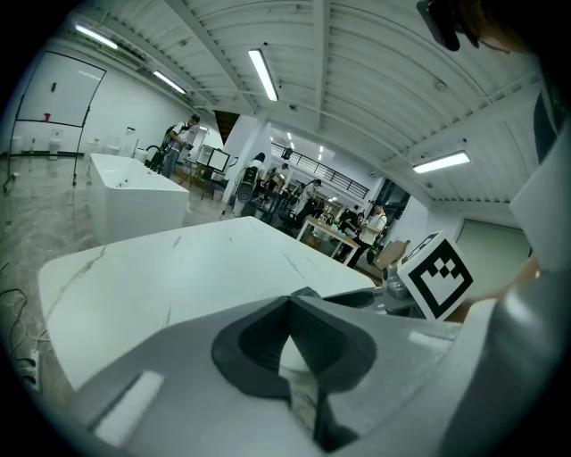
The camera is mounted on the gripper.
Find the distance between pixel (x=291, y=269) and the camera. Spell it out.
Answer: Thirty-seven centimetres
Given pixel (x=184, y=211) and pixel (x=312, y=155), return the one farther from the camera.
Answer: Pixel (x=312, y=155)
Is it the case that pixel (x=337, y=249) lies farther from the camera than pixel (x=279, y=291)? True or false?
Answer: True
